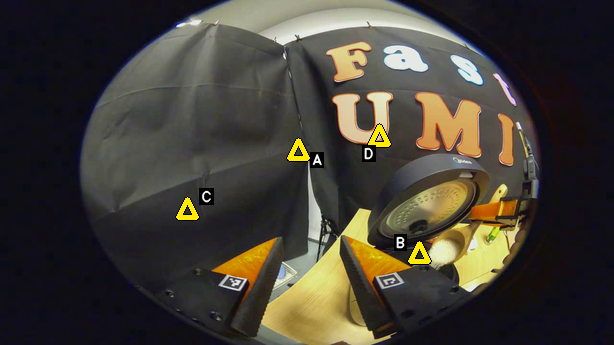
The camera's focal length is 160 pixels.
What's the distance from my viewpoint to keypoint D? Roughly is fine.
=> ~67 centimetres
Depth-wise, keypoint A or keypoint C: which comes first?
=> keypoint C
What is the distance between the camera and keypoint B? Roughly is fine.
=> ~24 centimetres
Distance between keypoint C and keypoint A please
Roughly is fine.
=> ~68 centimetres
